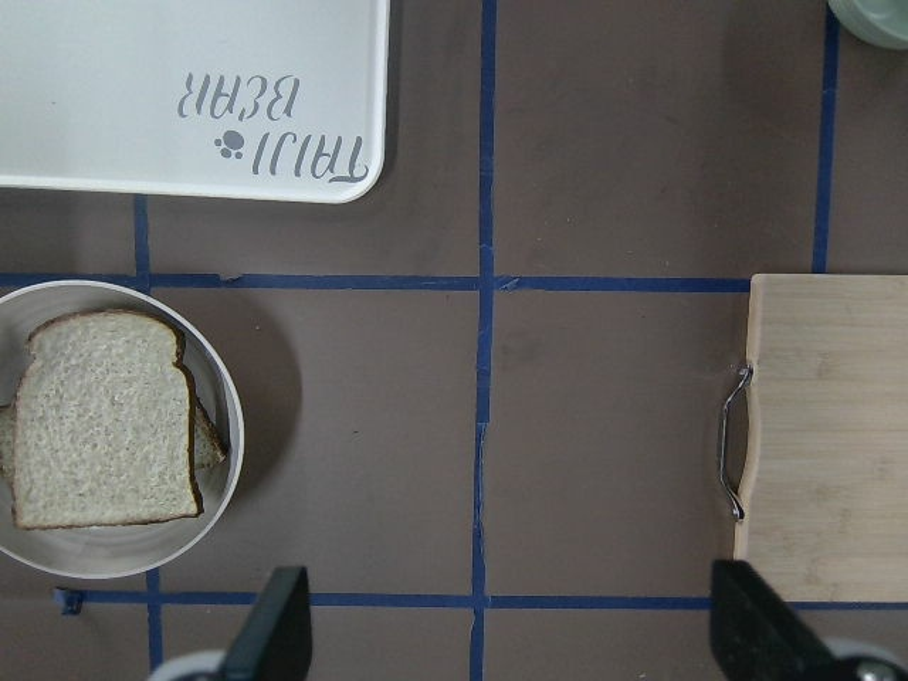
- Is the bread @ 102,440 positioned less than 73 centimetres from the arm's fingertips?
= Yes
